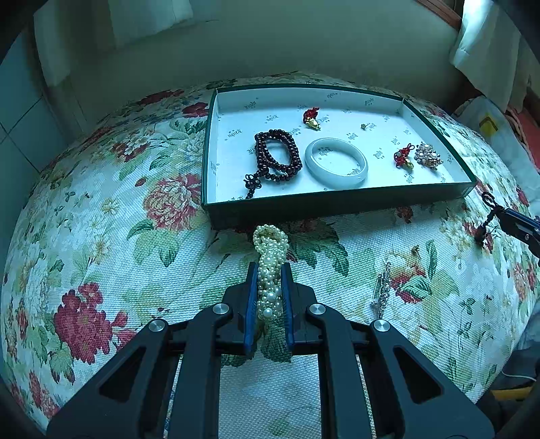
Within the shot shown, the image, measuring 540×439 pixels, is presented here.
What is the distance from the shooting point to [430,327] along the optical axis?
116 mm

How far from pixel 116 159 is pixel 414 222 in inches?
14.64

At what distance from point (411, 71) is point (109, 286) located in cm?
88.8

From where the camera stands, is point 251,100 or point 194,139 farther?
point 251,100

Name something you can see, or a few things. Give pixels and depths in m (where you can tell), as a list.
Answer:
- twisted white pearl strand (270, 257)
- bed (101, 236): 0.156 m

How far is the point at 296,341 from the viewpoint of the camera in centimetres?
6.6

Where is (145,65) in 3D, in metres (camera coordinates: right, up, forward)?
(-0.306, 0.377, 0.339)

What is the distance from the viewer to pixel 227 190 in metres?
0.19

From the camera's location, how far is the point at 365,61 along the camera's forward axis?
431mm

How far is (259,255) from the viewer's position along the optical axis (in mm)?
154

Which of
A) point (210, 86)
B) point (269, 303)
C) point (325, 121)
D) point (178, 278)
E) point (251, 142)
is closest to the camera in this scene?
point (269, 303)

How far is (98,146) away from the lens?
0.796ft

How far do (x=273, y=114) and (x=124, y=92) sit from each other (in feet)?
1.44

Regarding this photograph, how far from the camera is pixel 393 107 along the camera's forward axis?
293 mm

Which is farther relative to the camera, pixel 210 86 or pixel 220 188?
pixel 210 86

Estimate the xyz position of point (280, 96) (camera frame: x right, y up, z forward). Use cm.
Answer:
(1.7, 18.0, 27.0)

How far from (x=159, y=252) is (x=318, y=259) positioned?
0.419ft

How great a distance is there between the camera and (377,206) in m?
0.17
